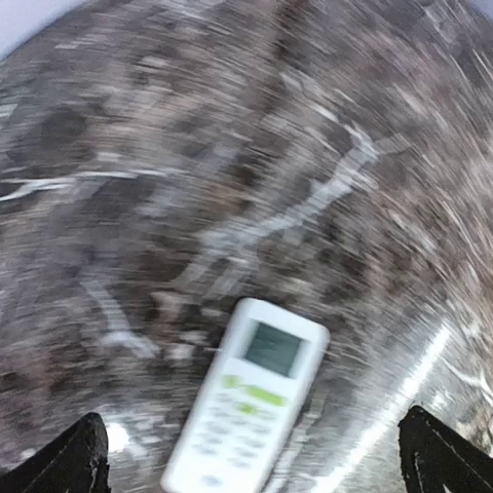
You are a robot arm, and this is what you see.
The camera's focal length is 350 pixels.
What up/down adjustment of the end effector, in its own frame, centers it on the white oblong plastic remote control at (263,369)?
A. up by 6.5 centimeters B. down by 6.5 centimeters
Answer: B. down by 6.5 centimeters
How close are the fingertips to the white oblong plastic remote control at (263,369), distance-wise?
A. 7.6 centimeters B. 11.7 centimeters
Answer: B. 11.7 centimeters
